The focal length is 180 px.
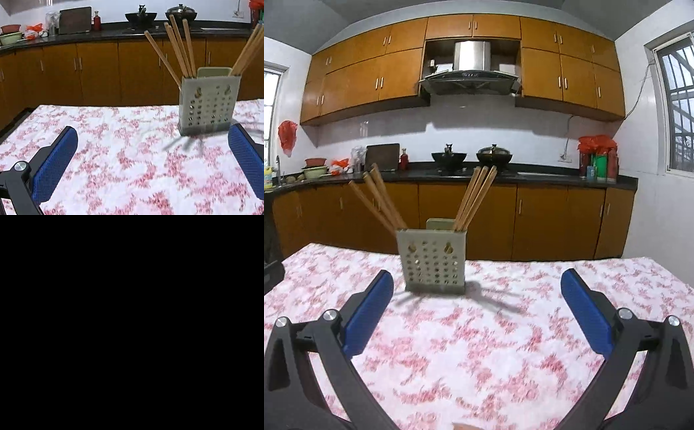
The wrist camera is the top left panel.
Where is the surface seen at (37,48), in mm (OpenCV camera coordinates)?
(-938, -531, 1535)

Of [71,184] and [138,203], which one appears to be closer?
[138,203]

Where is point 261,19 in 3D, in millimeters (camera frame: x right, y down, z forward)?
(1523, -979, 1555)

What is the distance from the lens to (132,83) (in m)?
1.610

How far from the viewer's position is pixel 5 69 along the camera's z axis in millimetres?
1459

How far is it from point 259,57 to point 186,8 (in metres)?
0.863

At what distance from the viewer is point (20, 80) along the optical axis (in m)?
1.711

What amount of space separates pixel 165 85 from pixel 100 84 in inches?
23.45

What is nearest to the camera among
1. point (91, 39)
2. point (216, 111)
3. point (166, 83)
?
point (216, 111)

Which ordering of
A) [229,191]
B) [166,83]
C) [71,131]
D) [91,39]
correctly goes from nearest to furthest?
1. [71,131]
2. [229,191]
3. [91,39]
4. [166,83]

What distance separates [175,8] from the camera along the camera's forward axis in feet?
4.838

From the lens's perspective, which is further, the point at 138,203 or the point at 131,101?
the point at 131,101

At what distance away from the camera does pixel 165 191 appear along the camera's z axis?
0.910 feet

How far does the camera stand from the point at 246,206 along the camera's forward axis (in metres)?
0.214

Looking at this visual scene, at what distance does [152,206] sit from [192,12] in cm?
167.9

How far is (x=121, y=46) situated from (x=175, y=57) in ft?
1.537

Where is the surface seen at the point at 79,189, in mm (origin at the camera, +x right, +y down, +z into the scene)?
(-93, 146, 287)

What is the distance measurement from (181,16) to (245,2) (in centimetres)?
100.8

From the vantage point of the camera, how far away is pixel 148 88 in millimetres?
1622

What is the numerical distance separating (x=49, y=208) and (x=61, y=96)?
5.345 feet

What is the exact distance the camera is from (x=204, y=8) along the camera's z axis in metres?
1.723

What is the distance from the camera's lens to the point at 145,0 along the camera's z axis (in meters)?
1.753

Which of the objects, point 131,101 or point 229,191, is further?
point 131,101
